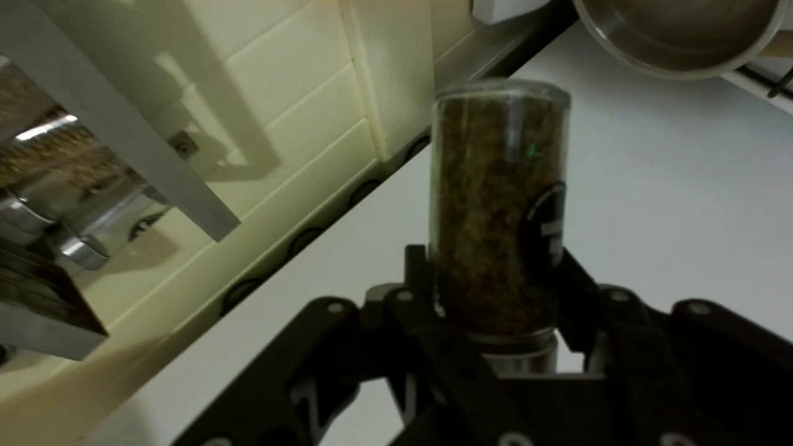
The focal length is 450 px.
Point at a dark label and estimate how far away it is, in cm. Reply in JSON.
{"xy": [541, 223], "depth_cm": 13.6}
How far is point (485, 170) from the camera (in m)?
0.134
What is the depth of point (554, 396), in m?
0.091
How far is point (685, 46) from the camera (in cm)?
39.7
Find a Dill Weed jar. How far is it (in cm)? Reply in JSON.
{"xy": [499, 126], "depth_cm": 13.1}
